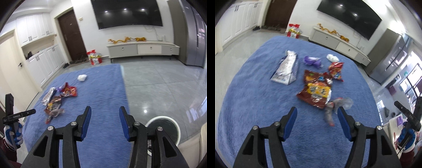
**Is the red bag at (94, 58) or is the low TV cabinet at (142, 49) the farther one from the camera?**
The red bag

**Is the surface at (92, 51) or is the surface at (59, 73) the farther one from the camera?**
The surface at (59, 73)

**Is the surface at (163, 58) or is the surface at (139, 83) the farther one from the camera?**
The surface at (163, 58)

**In the actual world, the surface at (92, 51) is how far from the low TV cabinet at (142, 49)? Report lengths in metres. Round it.**
1.1 m

**dist the red bag at (94, 58) to the surface at (142, 66)? Report lengths in metres. Round it.**
1.1 m

